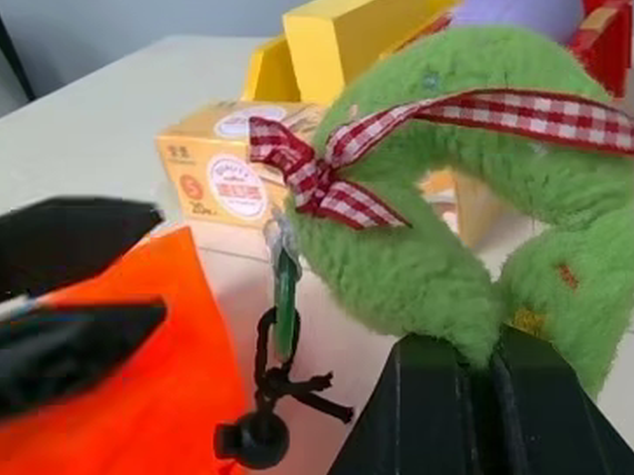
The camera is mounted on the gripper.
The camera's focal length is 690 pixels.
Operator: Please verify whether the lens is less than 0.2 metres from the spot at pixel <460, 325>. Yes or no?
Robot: Yes
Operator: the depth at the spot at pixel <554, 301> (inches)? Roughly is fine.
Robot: About 4 inches
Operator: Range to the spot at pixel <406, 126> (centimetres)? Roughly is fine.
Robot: About 10 centimetres
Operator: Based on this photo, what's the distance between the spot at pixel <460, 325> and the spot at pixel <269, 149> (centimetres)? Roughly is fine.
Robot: About 4 centimetres
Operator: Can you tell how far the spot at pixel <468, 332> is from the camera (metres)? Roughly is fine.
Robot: About 0.09 metres
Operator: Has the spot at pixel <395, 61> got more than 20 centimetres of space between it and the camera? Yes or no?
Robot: No
